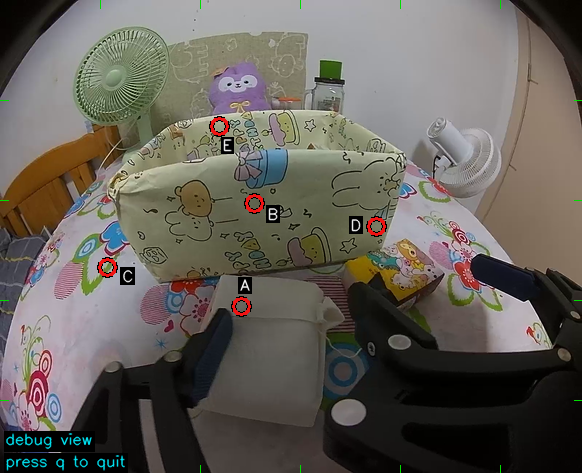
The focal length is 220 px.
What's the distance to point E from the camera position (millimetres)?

209 millimetres

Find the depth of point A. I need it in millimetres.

126 millimetres

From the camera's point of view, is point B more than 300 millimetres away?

nope

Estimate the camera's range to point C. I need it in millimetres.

177 millimetres

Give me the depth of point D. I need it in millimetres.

161 millimetres

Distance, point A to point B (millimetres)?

60 millimetres

